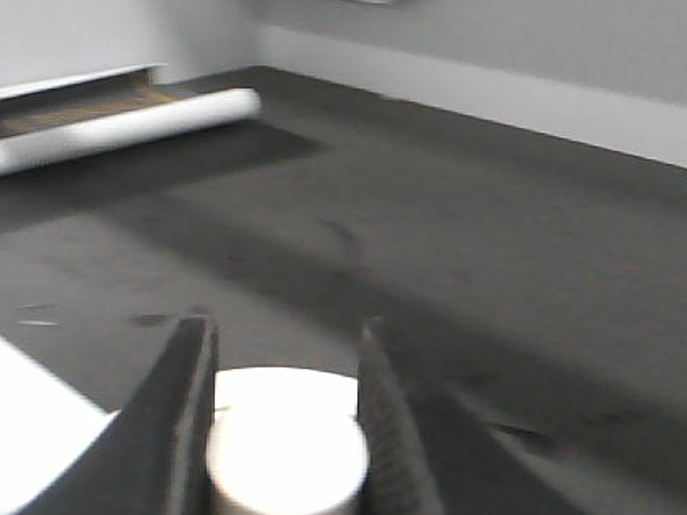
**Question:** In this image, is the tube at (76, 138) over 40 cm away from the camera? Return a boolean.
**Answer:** True

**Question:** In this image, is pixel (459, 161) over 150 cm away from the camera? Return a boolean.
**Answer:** False

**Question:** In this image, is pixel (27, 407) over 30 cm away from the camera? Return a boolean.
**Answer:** True

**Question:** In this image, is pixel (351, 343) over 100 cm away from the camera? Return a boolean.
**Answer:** False

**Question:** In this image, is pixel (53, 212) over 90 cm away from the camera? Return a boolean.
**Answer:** False

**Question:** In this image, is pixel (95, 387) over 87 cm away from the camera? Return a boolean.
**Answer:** False

